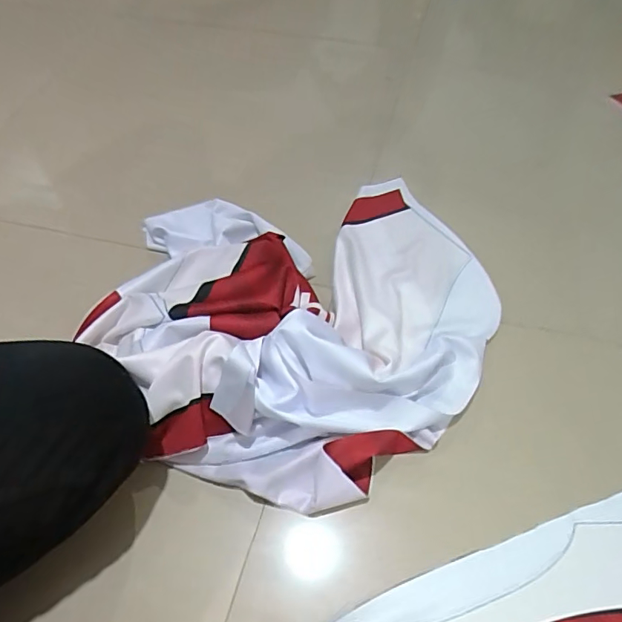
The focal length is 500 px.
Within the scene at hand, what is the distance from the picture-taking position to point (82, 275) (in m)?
0.664

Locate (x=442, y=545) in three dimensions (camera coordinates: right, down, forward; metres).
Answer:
(0.130, 0.233, 0.493)

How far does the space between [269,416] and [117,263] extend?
0.339 m

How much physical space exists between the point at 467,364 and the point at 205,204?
0.406 meters

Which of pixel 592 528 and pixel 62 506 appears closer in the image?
pixel 62 506

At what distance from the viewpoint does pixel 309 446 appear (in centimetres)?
46.9

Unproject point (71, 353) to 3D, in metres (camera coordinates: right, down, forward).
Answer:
(-0.193, 0.034, 0.400)

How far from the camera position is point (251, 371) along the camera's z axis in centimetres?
44.8

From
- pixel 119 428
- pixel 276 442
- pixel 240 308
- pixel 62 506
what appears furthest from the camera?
pixel 240 308

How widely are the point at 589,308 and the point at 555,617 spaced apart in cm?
140.4

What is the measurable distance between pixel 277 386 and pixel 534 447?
277 mm

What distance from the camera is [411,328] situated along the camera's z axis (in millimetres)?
562

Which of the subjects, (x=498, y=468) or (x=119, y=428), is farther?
(x=498, y=468)

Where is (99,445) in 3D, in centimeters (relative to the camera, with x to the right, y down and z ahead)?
(-15.4, 9.8, 36.2)

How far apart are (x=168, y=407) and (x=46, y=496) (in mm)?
141

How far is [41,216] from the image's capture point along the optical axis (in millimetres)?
671

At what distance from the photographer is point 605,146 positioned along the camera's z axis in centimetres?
133.9

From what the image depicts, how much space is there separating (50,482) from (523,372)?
1.507 ft

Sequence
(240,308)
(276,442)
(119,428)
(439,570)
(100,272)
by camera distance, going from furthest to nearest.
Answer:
1. (100,272)
2. (240,308)
3. (276,442)
4. (439,570)
5. (119,428)

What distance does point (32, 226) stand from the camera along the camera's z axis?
0.660 meters

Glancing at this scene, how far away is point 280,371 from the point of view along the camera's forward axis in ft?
1.540

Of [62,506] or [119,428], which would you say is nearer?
[62,506]

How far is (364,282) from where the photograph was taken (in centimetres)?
59.4
